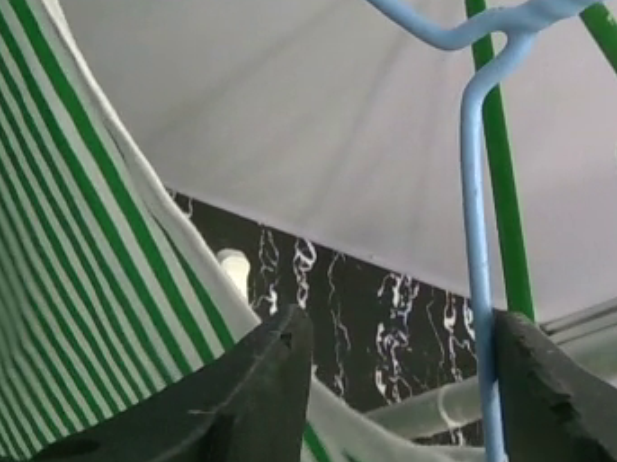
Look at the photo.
The point at (259, 62) is at a depth of 0.514 meters.
By my estimate, the point at (308, 412) is 0.165 meters from the camera.
Between the point at (522, 337) and the point at (193, 284), the distance is 0.084 meters.
